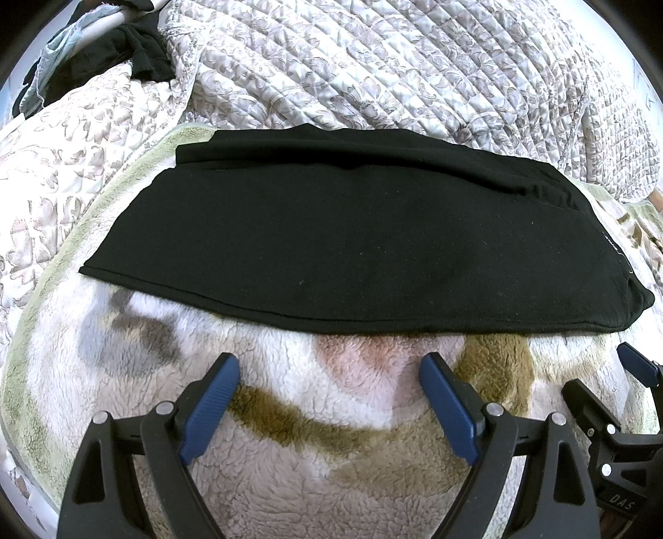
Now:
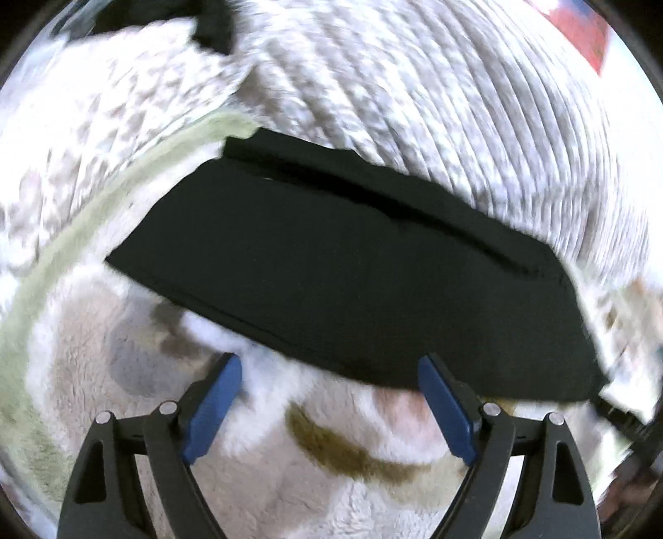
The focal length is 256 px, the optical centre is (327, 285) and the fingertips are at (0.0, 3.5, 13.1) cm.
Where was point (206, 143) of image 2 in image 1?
[164, 158]
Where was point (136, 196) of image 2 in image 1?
[103, 217]
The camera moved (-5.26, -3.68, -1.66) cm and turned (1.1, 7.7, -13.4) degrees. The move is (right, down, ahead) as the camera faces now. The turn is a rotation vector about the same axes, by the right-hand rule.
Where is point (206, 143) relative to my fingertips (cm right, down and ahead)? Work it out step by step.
In image 1: (164, 158)
Lens distortion: too large to triangulate
Depth ~ 23.4 cm
Right of the camera ~ -13.9 cm
Down from the camera ~ -16.2 cm
From the fingertips = (right, down, depth) - fingertips = (-13.9, -16.2, 23.4) - (0.0, 3.5, 13.1) = (-13.9, -19.7, 10.3) cm
Between the fingers? no
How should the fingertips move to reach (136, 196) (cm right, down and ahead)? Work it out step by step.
In image 1: (103, 217)
Lens distortion: too large to triangulate
Depth ~ 15.0 cm
Right of the camera ~ -15.1 cm
Down from the camera ~ -7.0 cm
From the fingertips = (right, down, depth) - fingertips = (-15.1, -7.0, 15.0) - (0.0, 3.5, 13.1) = (-15.1, -10.5, 1.9) cm
Between the fingers? no
